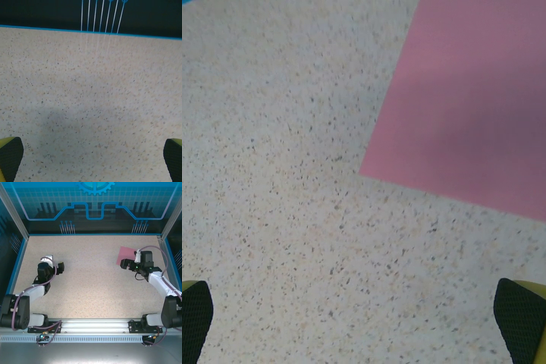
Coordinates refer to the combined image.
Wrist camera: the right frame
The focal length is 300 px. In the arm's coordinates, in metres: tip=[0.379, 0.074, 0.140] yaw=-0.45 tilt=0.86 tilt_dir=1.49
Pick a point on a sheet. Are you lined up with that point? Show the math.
Sheet: at (492, 99)
Spot straight below the gripper: (426, 290)
Gap right in the image ≈ 0.062 m
Gap up in the image ≈ 0.136 m
Image right, in the arm's axes = (cos(yaw), sin(yaw)) = (cos(-0.45), sin(-0.45)) = (0.900, -0.435)
Image up, in the arm's axes = (-sin(yaw), cos(yaw)) = (0.435, 0.900)
Move = gap right × image right + gap up × image up = 0.062 × (0.900, -0.435) + 0.136 × (0.435, 0.900) = (0.115, 0.095) m
Target = tip + move = (0.379, 0.074) + (0.115, 0.095) = (0.494, 0.169) m
Distance to move = √(0.115² + 0.095²) = 0.149 m
Lined up (within 0.02 m)? 0.149 ≥ 0.02, so no
